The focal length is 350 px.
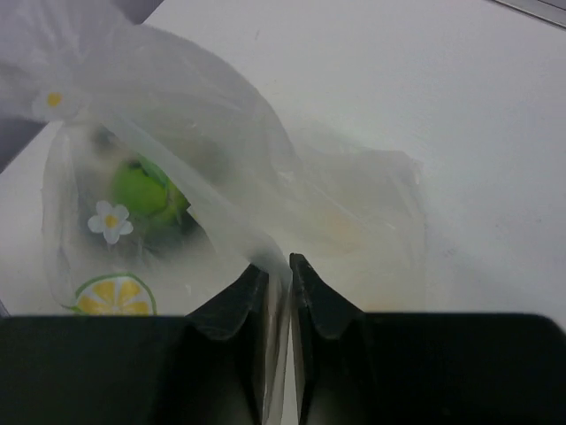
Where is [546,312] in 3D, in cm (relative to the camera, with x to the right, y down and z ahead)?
(24.5, 9.4, 31.7)

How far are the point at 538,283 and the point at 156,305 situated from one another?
0.398m

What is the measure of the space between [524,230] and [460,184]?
0.244ft

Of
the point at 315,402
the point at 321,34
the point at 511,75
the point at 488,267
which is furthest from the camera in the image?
the point at 321,34

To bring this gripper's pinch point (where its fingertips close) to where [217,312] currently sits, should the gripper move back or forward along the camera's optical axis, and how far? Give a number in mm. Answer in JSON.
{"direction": "back", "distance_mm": 66}

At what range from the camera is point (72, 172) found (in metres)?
0.475

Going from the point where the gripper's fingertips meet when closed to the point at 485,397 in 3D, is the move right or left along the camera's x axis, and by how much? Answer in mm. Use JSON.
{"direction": "right", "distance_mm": 17}

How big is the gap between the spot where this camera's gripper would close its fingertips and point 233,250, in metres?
0.259

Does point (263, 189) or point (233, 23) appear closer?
point (263, 189)

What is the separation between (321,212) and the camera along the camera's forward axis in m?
0.389

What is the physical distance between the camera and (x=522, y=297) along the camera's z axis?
324 millimetres

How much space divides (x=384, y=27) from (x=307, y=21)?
10.4 cm

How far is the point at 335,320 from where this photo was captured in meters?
0.076

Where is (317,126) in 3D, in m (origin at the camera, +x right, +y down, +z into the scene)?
(0.046, -0.103, 0.426)

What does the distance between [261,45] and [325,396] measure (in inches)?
19.65

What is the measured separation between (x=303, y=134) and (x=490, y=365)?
1.347 feet

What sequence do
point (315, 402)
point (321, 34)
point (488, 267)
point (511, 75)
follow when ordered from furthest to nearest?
point (321, 34)
point (511, 75)
point (488, 267)
point (315, 402)

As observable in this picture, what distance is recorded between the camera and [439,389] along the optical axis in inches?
1.13

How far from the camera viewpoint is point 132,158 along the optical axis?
1.500ft

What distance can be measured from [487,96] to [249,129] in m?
0.277

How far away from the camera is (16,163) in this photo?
1.735ft

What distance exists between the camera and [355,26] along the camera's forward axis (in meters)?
0.457

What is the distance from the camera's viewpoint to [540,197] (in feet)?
1.138

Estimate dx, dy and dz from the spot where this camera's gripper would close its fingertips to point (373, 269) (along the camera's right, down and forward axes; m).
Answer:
(0.097, 0.040, 0.213)

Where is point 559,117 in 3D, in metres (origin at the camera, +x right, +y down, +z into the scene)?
(0.297, -0.099, 0.366)
